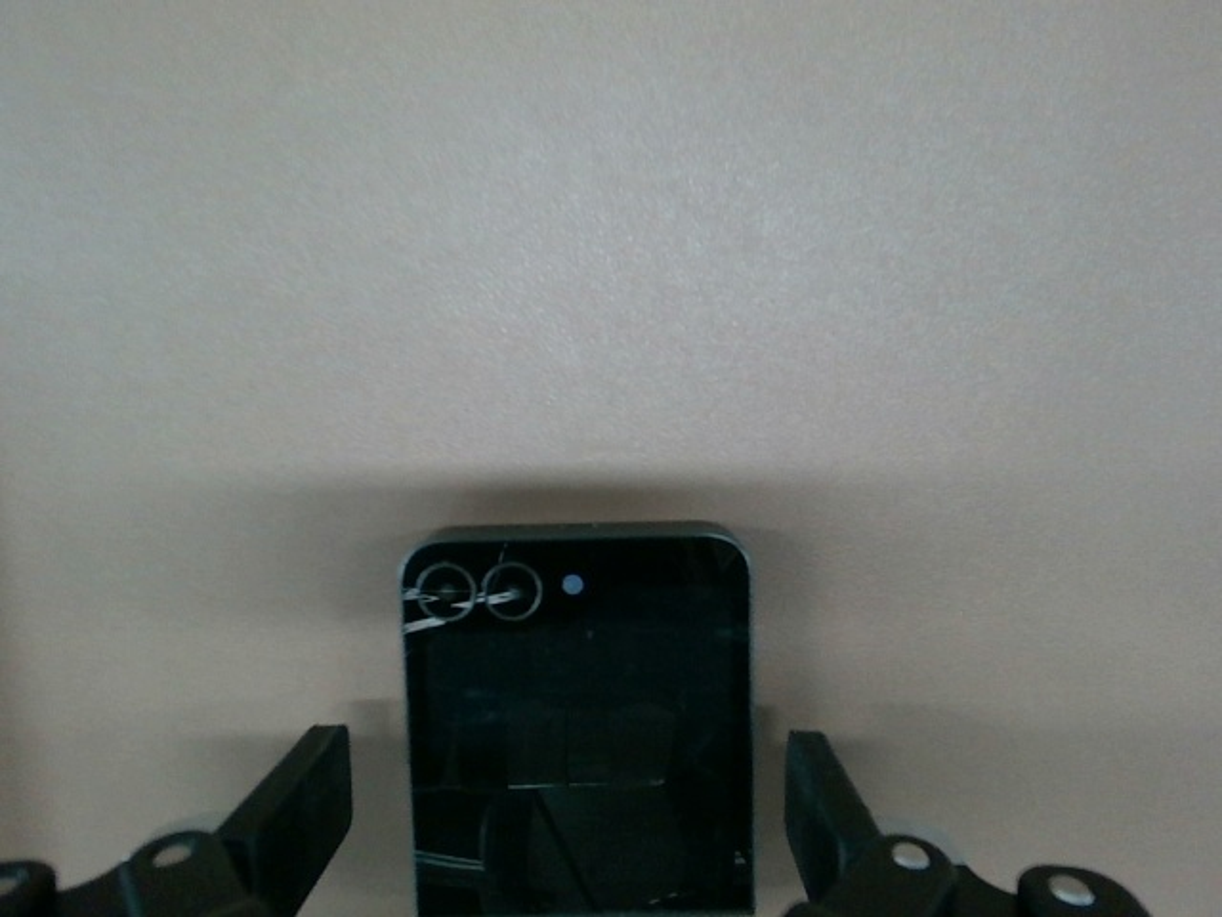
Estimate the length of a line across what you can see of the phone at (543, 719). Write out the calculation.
Physical size ≈ 6.8 cm
Edge pixels: (409, 721), (751, 717)
Size in pixels = sqrt((751 - 409)^2 + (721 - 717)^2) = 342 px
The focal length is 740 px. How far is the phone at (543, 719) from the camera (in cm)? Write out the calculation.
Depth = focal length * physical size / size in pixels = 740 * 6.8 / 342 = 14.7 cm
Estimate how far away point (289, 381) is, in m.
0.156
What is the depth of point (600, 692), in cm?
14.6
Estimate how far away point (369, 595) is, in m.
0.160
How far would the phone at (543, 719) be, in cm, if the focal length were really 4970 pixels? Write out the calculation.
Depth = focal length * physical size / size in pixels = 4970 * 6.8 / 342 = 98.8 cm
